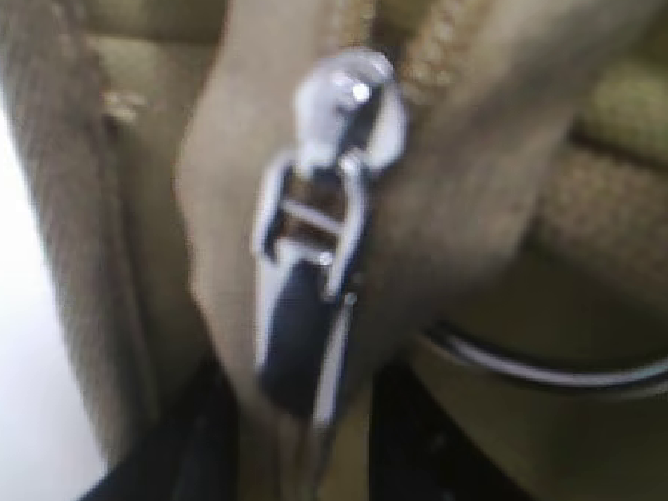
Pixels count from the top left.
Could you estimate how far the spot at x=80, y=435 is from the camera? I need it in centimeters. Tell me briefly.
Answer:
Roughly 19.8 cm from the viewpoint.
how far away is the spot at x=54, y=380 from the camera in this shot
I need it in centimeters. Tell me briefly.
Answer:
Around 21.1 cm.
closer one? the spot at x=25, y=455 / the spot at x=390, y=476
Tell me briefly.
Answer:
the spot at x=390, y=476
